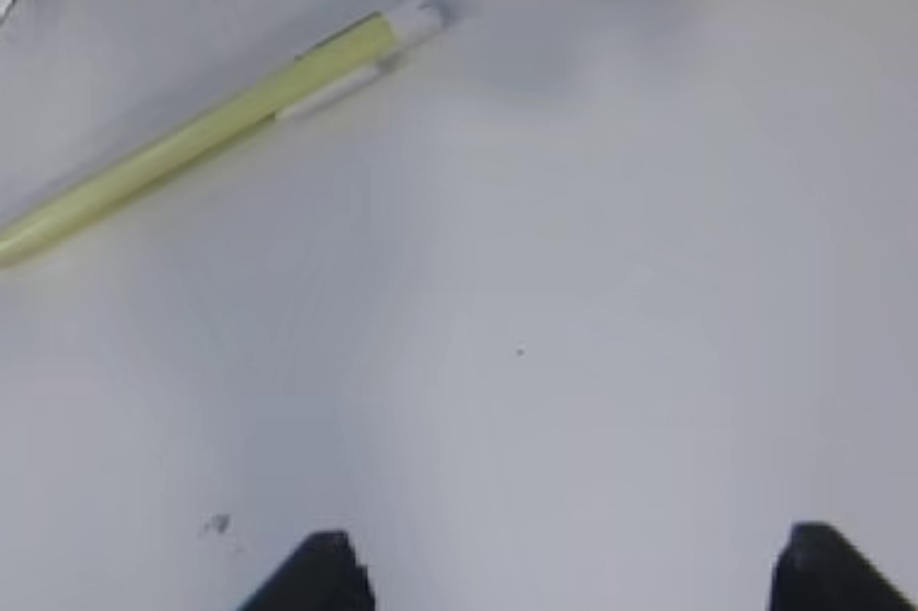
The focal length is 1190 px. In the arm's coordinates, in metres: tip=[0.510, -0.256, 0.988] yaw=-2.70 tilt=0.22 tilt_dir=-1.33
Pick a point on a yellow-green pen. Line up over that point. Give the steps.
Yellow-green pen: at (349, 59)
Where the gripper would land: (512, 255)
Gap right in the picture ≈ -0.040 m
Gap up in the picture ≈ 0.050 m
Picture right, in the arm's axes = (cos(yaw), sin(yaw)) = (cos(-2.70), sin(-2.70)) = (-0.904, -0.427)
Picture up, in the arm's axes = (-sin(yaw), cos(yaw)) = (0.427, -0.904)
Move = gap right × picture right + gap up × picture up = -0.040 × (-0.904, -0.427) + 0.050 × (0.427, -0.904) = (0.058, -0.028) m
Goal = tip + move = (0.510, -0.256) + (0.058, -0.028) = (0.568, -0.284) m
Length of the move = √(0.058² + (-0.028)²) = 0.064 m
Lined up to begin with (within 0.02 m)? 0.064 ≥ 0.02, so no
